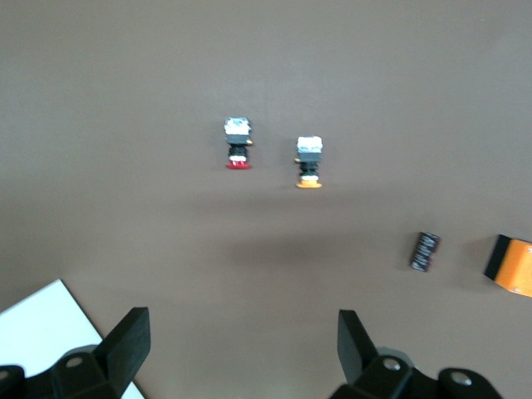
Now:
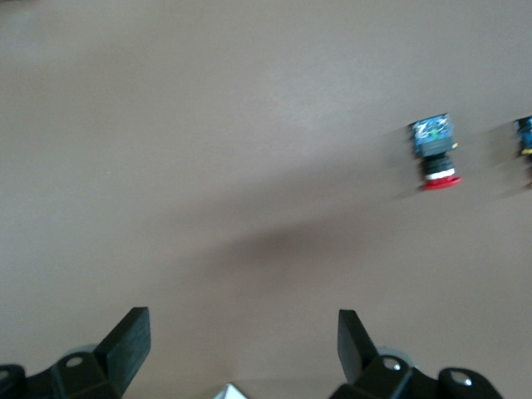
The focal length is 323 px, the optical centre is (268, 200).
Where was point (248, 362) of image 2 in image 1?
[77, 265]
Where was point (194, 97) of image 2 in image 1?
[80, 51]
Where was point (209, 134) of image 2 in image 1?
[85, 82]
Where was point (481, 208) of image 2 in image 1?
[265, 192]
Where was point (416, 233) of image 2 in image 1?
[218, 198]
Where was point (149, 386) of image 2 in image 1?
out of view
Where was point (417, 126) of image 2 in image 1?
[227, 121]
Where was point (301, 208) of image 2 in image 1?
[141, 158]
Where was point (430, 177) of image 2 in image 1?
[230, 159]
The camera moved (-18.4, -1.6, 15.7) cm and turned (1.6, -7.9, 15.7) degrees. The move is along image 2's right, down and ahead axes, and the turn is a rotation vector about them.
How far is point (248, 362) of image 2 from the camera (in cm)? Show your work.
Same point in image 1: (77, 265)
Lens distortion: small
Corrected for the turn = (77, 265) rotated by (-1.6, 7.9, -15.7) degrees = (155, 311)
Disparity in x = 155 - 248 = -93 px
Pixels from centre = 155 - 268 = -113 px
Depth = (focal length * move right - pixels from centre * move ahead) / disparity = (323 * (-18.4) - (-113) * 15.7) / (-93) = (-5943.2 - (-1774.1)) / (-93) = -4169.1 / (-93) = 44.8 cm
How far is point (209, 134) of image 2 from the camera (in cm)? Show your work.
Same point in image 1: (85, 82)
Lens distortion: small
Corrected for the turn = (85, 82) rotated by (-1.6, 7.9, -15.7) degrees = (119, 144)
Disparity in x = 119 - 209 = -90 px
Pixels from centre = 119 - 268 = -149 px
Depth = (focal length * move right - pixels from centre * move ahead) / disparity = (323 * (-18.4) - (-149) * 15.7) / (-90) = (-5943.2 - (-2339.3)) / (-90) = -3603.9 / (-90) = 40.0 cm
